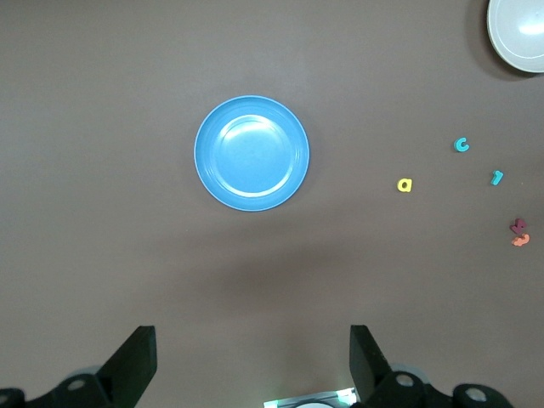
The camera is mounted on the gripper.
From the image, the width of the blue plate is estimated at 19.6 cm.
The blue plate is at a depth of 58.5 cm.
